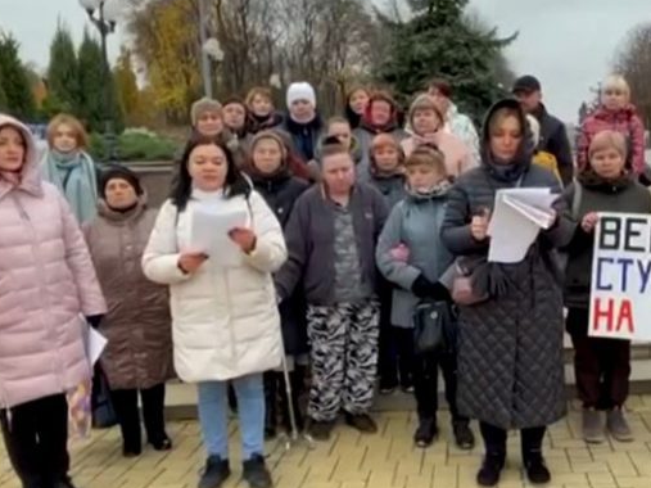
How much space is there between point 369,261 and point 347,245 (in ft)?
0.53

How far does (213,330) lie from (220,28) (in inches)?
1691

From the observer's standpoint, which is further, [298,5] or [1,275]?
[298,5]

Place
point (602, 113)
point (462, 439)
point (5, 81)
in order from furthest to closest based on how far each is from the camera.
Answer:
point (5, 81)
point (602, 113)
point (462, 439)

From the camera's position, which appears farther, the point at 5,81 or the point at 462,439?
the point at 5,81

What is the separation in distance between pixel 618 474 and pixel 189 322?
2360mm

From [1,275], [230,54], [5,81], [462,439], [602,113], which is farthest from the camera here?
[230,54]

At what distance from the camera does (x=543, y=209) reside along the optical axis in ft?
13.6

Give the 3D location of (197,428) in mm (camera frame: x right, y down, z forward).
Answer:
(-829, 1193, 5873)

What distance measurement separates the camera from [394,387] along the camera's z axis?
603 centimetres

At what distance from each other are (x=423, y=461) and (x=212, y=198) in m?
1.86

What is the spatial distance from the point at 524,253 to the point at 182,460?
238cm

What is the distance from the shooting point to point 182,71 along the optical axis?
48.6 m

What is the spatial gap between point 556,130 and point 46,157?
377cm

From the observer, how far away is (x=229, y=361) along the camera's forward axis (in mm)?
4538

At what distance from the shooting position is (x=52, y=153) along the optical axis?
580 cm

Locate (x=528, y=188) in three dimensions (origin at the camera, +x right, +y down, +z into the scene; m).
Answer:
(0.97, -0.27, 4.29)

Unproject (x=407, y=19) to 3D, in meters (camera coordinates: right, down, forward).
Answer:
(2.08, -5.66, 22.82)

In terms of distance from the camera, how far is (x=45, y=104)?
3021 cm

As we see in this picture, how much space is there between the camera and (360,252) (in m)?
5.20

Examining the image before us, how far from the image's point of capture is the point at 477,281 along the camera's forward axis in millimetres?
4353

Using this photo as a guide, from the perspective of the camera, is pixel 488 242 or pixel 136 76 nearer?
pixel 488 242

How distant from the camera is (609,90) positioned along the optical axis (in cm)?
638
